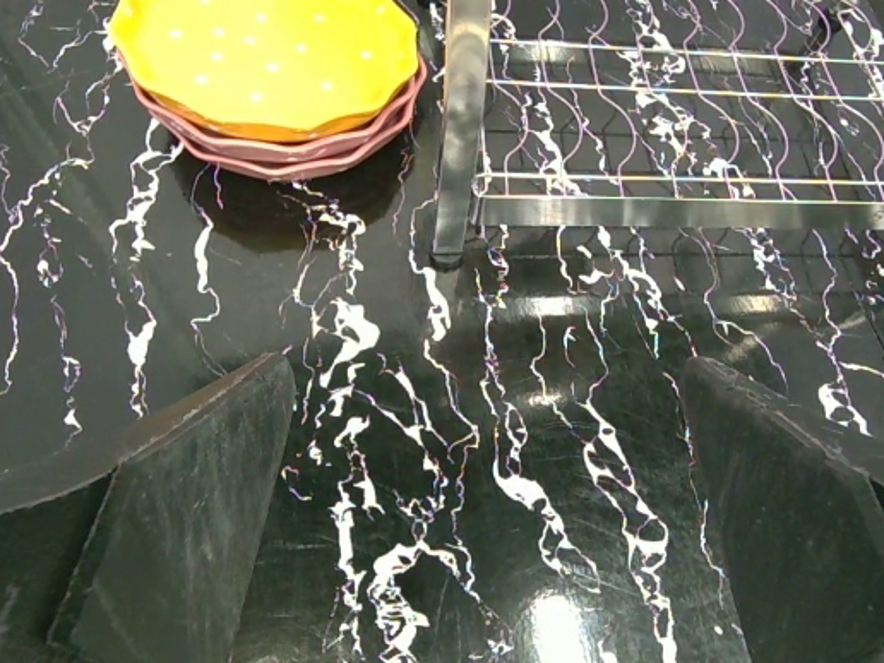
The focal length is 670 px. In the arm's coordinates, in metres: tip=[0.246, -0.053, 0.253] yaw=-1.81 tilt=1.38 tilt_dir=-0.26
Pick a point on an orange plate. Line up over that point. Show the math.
Orange plate: pixel (268, 41)
Going straight down, the gripper lands at: (439, 545)
Offset right in the picture ≈ -0.137 m
Offset up in the picture ≈ 0.316 m
Picture right, in the arm's axes = (cos(yaw), sin(yaw)) = (cos(-1.81), sin(-1.81)) = (-0.237, -0.972)
Picture up, in the arm's axes = (-sin(yaw), cos(yaw)) = (0.972, -0.237)
Move = offset right × picture right + offset up × picture up = -0.137 × (-0.237, -0.972) + 0.316 × (0.972, -0.237) = (0.340, 0.058) m
Goal = tip + move = (0.246, -0.053) + (0.340, 0.058) = (0.586, 0.005) m
Length of the move = √(0.340² + 0.058²) = 0.345 m
Already lined up (within 0.02 m)? 0.345 ≥ 0.02, so no
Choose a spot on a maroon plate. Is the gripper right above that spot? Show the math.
Maroon plate: pixel (276, 153)
Going straight down, the gripper lands at: (439, 545)
Offset right in the picture ≈ -0.116 m
Offset up in the picture ≈ 0.222 m
Picture right, in the arm's axes = (cos(yaw), sin(yaw)) = (cos(-1.81), sin(-1.81)) = (-0.237, -0.972)
Picture up, in the arm's axes = (-sin(yaw), cos(yaw)) = (0.972, -0.237)
Move = offset right × picture right + offset up × picture up = -0.116 × (-0.237, -0.972) + 0.222 × (0.972, -0.237) = (0.243, 0.060) m
Goal = tip + move = (0.246, -0.053) + (0.243, 0.060) = (0.489, 0.007) m
Length of the move = √(0.243² + 0.060²) = 0.250 m
Lined up (within 0.02 m)? 0.250 ≥ 0.02, so no
